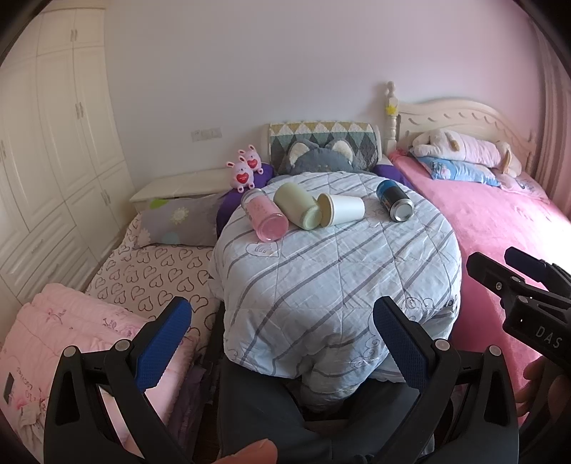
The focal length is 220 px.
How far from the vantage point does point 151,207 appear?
1307 millimetres

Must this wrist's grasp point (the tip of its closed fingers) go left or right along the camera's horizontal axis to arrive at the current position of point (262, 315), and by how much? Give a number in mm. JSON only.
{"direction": "left", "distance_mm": 30}

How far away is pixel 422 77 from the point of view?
971 mm

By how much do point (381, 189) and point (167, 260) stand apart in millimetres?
1086

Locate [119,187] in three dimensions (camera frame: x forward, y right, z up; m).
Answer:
(1.624, -1.506, 0.442)

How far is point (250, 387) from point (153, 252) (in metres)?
1.074

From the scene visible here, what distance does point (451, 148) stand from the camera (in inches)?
38.86

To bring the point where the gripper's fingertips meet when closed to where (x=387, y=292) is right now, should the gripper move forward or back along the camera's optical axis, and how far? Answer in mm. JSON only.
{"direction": "forward", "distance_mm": 188}

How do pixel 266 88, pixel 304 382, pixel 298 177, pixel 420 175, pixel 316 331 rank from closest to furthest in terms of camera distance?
pixel 316 331 → pixel 304 382 → pixel 298 177 → pixel 420 175 → pixel 266 88

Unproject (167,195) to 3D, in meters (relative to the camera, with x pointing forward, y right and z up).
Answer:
(1.394, -0.802, 0.284)

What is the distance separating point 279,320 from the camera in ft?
1.117

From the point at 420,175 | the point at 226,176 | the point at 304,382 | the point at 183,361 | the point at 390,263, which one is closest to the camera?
the point at 390,263

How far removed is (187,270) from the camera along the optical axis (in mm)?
1027

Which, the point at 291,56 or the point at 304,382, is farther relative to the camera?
the point at 291,56

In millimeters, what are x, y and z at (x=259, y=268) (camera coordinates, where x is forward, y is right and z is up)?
(392, -37, -61)

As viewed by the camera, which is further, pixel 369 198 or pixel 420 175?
pixel 420 175

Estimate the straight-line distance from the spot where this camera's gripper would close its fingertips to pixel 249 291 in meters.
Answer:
0.254

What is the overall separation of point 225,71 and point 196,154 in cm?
69.3

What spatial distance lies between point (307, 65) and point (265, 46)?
1.037 ft

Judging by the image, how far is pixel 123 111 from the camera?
1356 mm

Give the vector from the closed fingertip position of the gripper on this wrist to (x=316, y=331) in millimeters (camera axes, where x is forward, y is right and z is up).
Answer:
(187, 55, -116)

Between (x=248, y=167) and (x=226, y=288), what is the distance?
71.8cm

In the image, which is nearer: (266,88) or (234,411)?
(234,411)

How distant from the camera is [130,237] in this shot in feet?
4.226

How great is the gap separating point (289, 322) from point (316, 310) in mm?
49

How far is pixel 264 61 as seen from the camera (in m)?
1.120

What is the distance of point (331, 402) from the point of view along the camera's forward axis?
388mm
